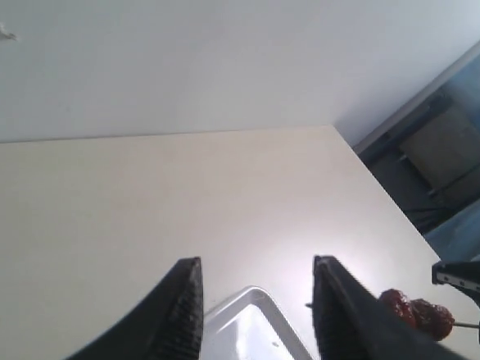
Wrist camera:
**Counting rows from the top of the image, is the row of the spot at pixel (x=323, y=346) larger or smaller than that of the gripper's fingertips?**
larger

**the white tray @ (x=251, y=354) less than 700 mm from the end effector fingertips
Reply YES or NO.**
YES

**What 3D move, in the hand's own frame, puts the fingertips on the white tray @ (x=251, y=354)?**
left by 3 mm, then down by 241 mm, then forward by 223 mm

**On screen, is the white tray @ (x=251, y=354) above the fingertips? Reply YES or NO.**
NO

